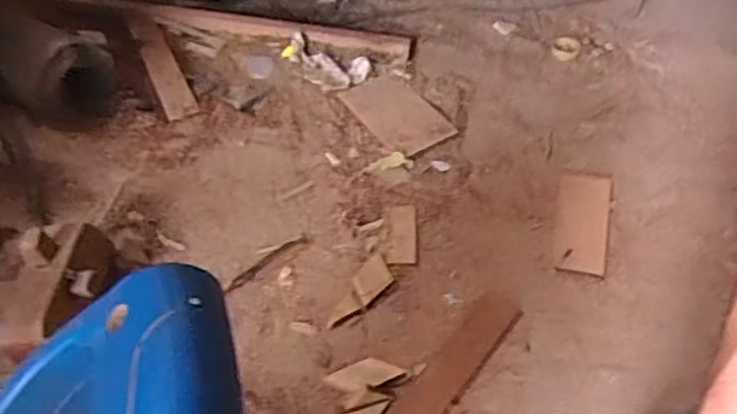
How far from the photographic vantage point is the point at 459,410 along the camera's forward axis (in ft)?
1.847

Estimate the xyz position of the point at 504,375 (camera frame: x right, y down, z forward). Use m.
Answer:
(0.119, 0.148, 0.586)

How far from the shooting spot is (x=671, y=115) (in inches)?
32.32

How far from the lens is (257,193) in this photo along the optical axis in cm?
75.2

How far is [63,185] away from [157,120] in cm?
12.7

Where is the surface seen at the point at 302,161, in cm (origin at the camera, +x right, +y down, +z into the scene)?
(-7.4, -5.3, 78.4)

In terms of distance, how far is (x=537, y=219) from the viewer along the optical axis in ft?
2.331

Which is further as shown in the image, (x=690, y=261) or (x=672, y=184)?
(x=672, y=184)

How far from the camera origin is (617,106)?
2.722 ft

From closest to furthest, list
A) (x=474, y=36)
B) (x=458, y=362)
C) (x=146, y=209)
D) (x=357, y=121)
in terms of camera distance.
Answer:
(x=458, y=362) < (x=146, y=209) < (x=357, y=121) < (x=474, y=36)

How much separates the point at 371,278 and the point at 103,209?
0.298 meters

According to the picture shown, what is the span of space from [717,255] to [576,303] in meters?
0.160

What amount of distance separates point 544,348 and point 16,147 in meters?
0.611

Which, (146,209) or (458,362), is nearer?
(458,362)

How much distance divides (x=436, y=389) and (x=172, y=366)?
0.414 metres

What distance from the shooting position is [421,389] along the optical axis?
1.880 ft

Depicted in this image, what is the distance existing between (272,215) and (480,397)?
0.959 ft

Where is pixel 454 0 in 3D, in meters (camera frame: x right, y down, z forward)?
(0.132, -0.316, 1.019)

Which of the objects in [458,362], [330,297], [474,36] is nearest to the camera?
[458,362]

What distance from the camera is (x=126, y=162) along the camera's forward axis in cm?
78.5

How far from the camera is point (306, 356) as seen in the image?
60.5cm

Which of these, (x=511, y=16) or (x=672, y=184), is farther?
(x=511, y=16)

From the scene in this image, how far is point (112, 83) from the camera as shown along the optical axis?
0.847 meters
